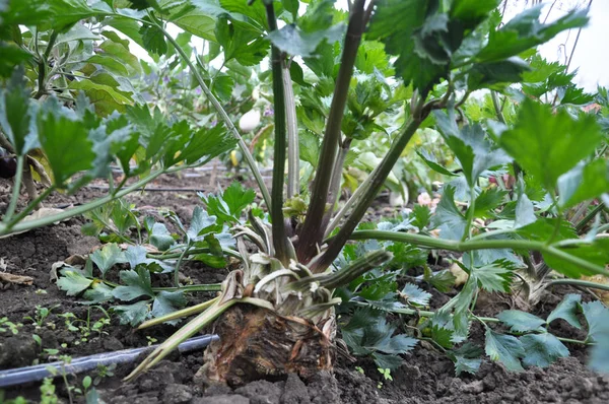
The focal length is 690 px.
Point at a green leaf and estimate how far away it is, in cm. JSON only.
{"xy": [527, 34], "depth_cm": 42.6}
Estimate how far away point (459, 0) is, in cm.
42.4
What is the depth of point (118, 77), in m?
0.741
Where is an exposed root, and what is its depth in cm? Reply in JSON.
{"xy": [265, 347], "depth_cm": 50.0}
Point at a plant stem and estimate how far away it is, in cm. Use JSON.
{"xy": [478, 318], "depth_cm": 60.7}
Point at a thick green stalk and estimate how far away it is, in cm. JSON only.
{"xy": [217, 108], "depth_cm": 59.8}
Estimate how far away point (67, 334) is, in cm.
53.3
